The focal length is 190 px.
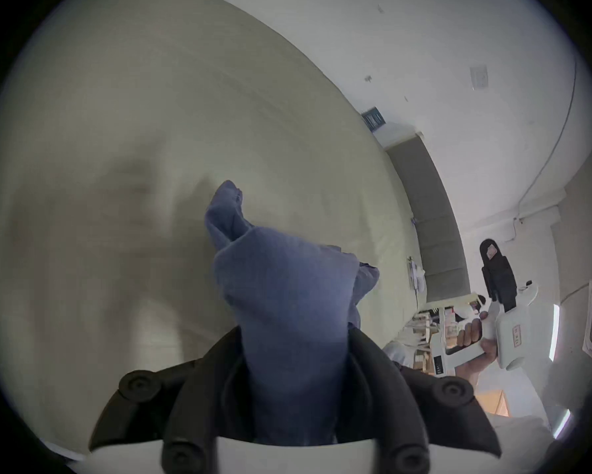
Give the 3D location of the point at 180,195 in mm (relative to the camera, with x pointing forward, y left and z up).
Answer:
(122, 87, 31)

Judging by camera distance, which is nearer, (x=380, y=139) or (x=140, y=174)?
(x=140, y=174)

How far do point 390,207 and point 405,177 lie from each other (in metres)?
0.609

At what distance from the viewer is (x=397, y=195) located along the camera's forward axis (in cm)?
89.5

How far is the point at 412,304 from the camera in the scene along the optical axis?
69.3 centimetres

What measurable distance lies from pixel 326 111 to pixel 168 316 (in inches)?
22.06

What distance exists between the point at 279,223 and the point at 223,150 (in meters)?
0.095

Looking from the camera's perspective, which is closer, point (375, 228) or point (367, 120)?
point (375, 228)

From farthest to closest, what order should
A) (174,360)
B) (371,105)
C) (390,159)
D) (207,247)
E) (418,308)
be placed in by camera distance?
(390,159)
(371,105)
(418,308)
(207,247)
(174,360)

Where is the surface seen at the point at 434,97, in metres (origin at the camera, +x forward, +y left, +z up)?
(0.782, -0.914, 0.930)

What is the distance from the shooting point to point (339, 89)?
0.813 metres

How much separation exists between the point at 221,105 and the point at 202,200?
12.9 cm

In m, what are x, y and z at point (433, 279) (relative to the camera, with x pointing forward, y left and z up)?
(0.875, -0.795, -0.243)

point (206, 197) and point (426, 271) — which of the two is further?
point (426, 271)

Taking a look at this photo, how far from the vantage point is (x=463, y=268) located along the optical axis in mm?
773

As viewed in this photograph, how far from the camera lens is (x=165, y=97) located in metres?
0.120

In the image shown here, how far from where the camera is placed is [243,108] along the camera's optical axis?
0.651 ft

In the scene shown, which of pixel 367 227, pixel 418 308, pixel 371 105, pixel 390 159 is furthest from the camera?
pixel 390 159

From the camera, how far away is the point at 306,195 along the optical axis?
9.79 inches

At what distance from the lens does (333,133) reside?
1.370 ft

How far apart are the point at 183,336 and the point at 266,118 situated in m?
0.268

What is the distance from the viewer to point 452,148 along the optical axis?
121.9 cm

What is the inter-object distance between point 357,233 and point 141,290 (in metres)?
0.340
